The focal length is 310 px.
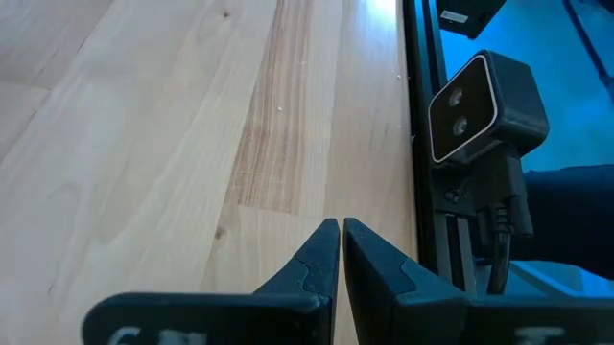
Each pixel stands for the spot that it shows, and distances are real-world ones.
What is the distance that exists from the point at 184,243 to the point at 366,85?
0.469ft

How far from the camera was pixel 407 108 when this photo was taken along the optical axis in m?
0.200

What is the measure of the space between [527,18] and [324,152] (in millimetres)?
2453

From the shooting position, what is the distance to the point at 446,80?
21.4cm

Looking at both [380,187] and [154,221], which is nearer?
[154,221]

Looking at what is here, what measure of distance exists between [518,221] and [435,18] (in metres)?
0.189

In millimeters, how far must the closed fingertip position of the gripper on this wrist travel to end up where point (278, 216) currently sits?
46

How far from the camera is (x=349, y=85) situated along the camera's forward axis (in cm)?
19.7

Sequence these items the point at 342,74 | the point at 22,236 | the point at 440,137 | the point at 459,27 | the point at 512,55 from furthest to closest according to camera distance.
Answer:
the point at 512,55
the point at 459,27
the point at 342,74
the point at 440,137
the point at 22,236

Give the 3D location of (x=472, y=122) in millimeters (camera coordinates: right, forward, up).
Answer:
(74, 141, 25)

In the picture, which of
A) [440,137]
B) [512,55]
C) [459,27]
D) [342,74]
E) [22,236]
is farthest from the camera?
[512,55]

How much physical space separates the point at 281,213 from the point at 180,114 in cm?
7.5

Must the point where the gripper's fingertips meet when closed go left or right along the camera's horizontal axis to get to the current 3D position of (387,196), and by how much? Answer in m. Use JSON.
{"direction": "right", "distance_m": 0.031}

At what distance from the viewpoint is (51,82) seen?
155 mm

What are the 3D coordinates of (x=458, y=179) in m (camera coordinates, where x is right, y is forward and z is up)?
(0.078, 0.162, -0.002)

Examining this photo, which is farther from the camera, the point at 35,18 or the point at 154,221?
the point at 35,18

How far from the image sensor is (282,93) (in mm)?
183

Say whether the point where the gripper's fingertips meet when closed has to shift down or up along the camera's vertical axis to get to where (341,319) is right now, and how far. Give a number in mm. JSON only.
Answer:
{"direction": "down", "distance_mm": 43}

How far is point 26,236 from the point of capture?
0.122 metres

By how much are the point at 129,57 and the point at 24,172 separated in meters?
0.079

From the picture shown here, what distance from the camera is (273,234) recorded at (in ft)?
0.471

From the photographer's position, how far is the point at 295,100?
0.598 ft

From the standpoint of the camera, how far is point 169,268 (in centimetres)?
12.8

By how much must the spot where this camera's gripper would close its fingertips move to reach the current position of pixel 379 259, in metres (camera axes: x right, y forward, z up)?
(0.007, -0.036, -0.001)

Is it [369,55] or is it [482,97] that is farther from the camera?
[369,55]

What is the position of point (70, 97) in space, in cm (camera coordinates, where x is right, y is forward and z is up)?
(-11.9, 15.3, 3.9)

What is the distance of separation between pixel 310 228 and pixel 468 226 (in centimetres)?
8.2
